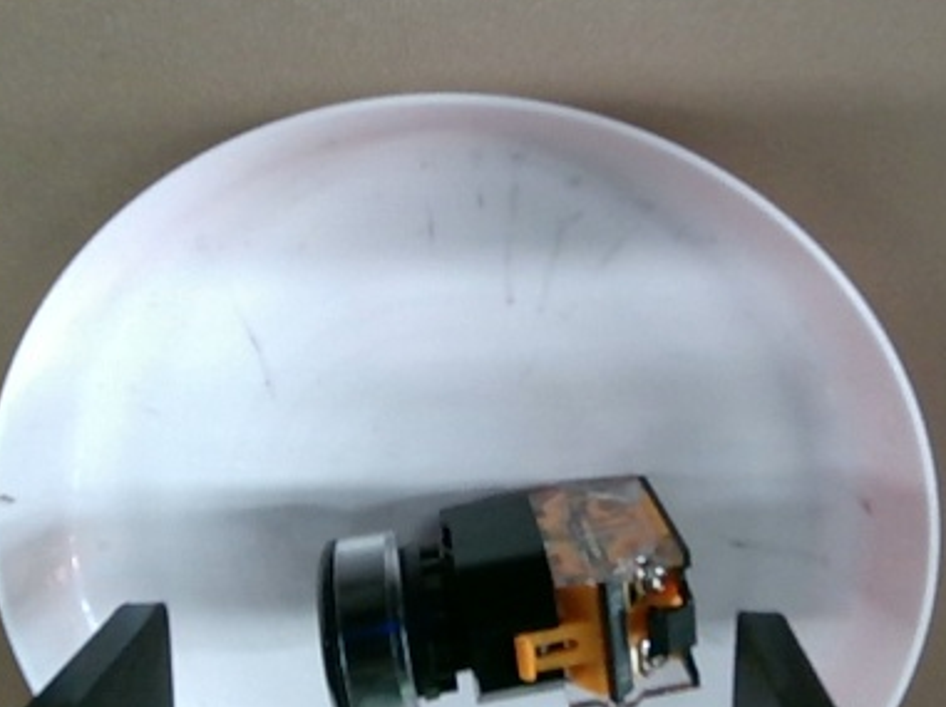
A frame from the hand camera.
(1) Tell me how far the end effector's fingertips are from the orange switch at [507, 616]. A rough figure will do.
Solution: approx. 0.01 meters
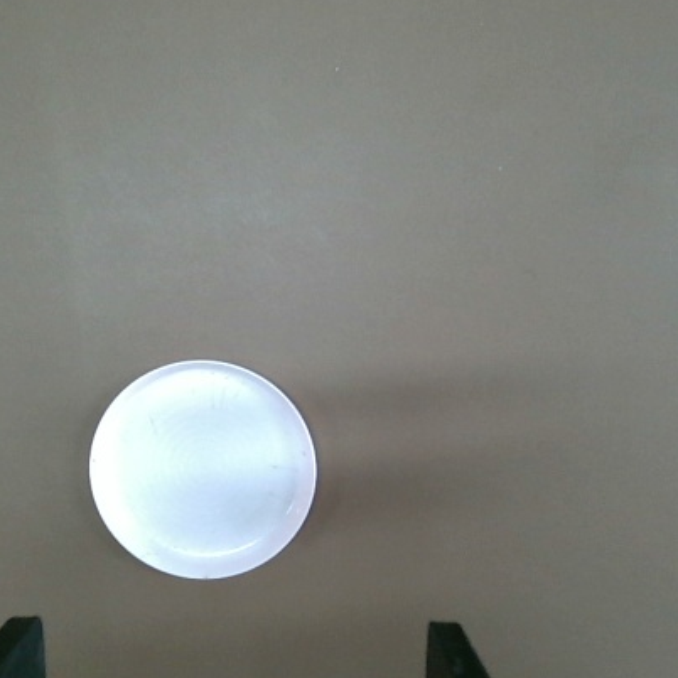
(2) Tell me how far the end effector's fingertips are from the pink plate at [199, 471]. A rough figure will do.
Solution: approx. 0.39 meters
